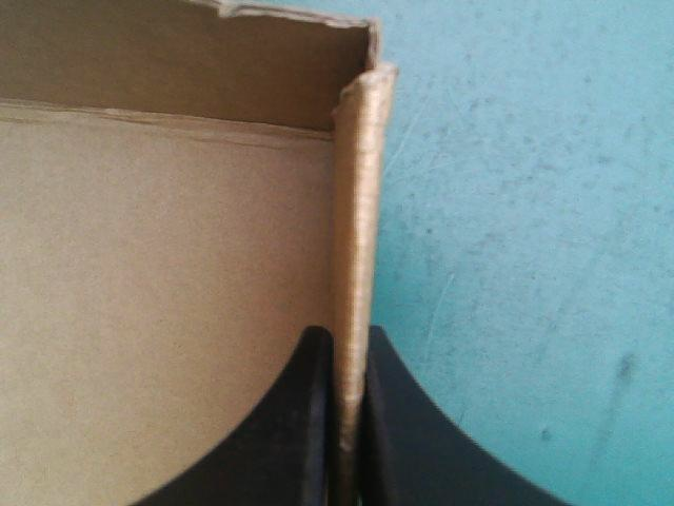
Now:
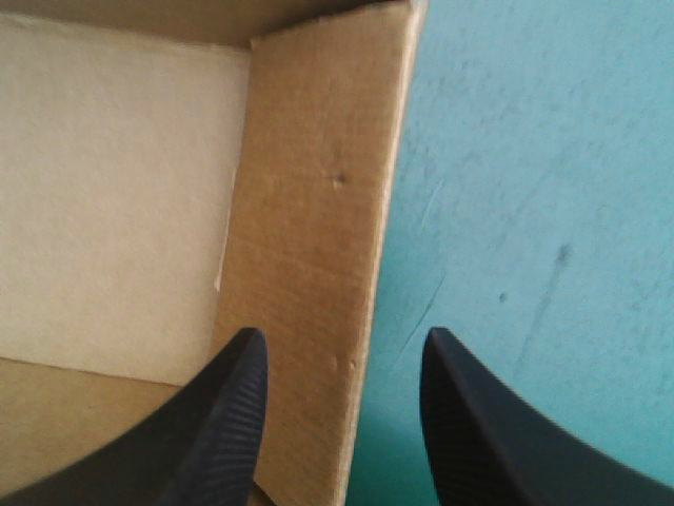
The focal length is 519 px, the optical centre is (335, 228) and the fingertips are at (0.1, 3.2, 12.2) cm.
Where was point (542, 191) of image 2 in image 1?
[593, 280]
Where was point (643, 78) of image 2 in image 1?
out of view
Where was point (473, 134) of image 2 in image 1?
[491, 205]
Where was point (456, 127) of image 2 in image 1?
[467, 196]
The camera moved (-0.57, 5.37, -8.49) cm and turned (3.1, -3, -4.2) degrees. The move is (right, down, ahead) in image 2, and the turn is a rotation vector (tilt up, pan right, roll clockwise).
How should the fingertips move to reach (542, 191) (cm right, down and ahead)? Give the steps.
In image 1: (593, 280)
Lens distortion: small
Corrected for the turn = (593, 280) rotated by (-3.1, 3, 4.2) degrees = (624, 331)
Parallax in y = 331 - 191 = 140 px
Pixels from centre = 331 - 228 = 103 px
Depth = (focal length * move down - pixels from centre * move ahead) / parallax = (519 * 5.37 - 103 * (-8.49)) / 140 = (2787.03 - (-874.47)) / 140 = 3661.5 / 140 = 26.2 cm
Right of the camera = (x - centre x) * depth / focal length = (542 - 335) * 26.2 / 519 = 10.4 cm
Down from the camera = (y - centre y) * depth / focal length = (191 - 228) * 26.2 / 519 = -1.9 cm
Offset = (right, down, depth) - fingertips = (10.4, -1.9, 26.2) - (0.1, 3.2, 12.2) = (10.3, -5.1, 14.0) cm
Between the fingers? no
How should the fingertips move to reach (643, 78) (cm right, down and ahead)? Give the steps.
In image 1: out of view, so can't triangulate
Depth ≈ 26.2 cm
Right of the camera ≈ 15.4 cm
Down from the camera ≈ -7.5 cm
Offset = (right, down, depth) - fingertips = (15.4, -7.5, 26.2) - (0.1, 3.2, 12.2) = (15.3, -10.7, 14.0) cm
Between the fingers? no
